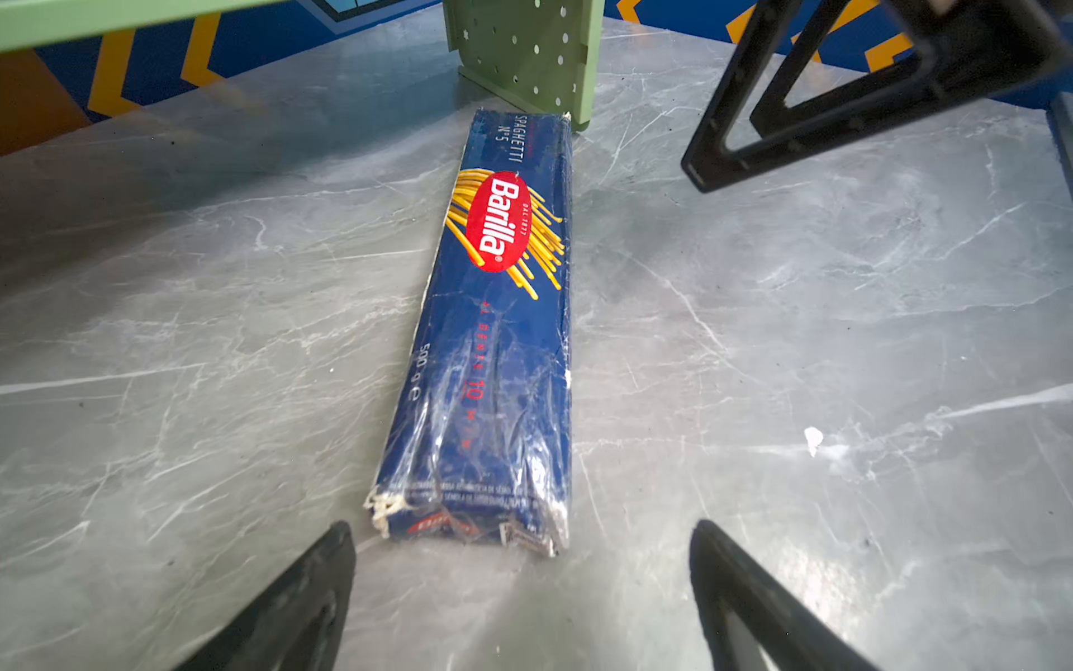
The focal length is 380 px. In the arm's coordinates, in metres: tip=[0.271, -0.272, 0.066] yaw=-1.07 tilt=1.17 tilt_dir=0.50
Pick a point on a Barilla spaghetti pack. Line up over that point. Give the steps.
Barilla spaghetti pack: pixel (475, 467)
Spot straight below the gripper: (519, 584)
Error right in the image ≈ -0.014 m
Error up in the image ≈ 0.025 m
Image right, in the arm's axes = (cos(yaw), sin(yaw)) = (cos(-1.07), sin(-1.07)) = (0.480, -0.877)
Image up, in the arm's axes = (-sin(yaw), cos(yaw)) = (0.877, 0.480)
Move = error right × image right + error up × image up = -0.014 × (0.480, -0.877) + 0.025 × (0.877, 0.480) = (0.015, 0.024) m
New position = tip + move = (0.271, -0.272) + (0.015, 0.024) = (0.286, -0.248) m
Length of the move = √(0.015² + 0.024²) = 0.028 m
Already lined up (within 0.02 m)? 0.028 ≥ 0.02, so no
